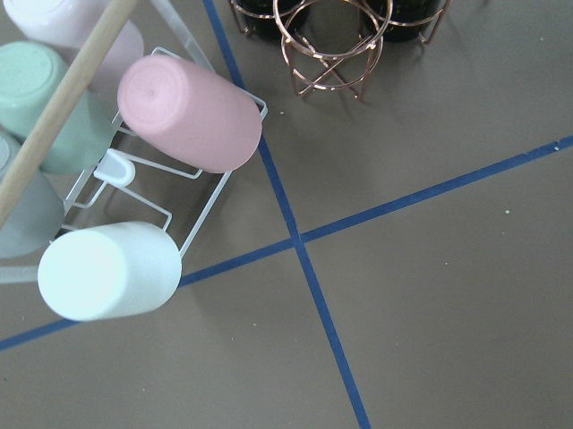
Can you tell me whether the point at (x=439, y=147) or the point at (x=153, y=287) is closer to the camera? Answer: Going with the point at (x=153, y=287).
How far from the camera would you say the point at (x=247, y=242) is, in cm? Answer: Roughly 41.0 cm.
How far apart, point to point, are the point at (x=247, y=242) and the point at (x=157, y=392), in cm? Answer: Just about 17.0 cm.
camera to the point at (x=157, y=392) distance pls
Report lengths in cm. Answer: That's 40.5 cm.
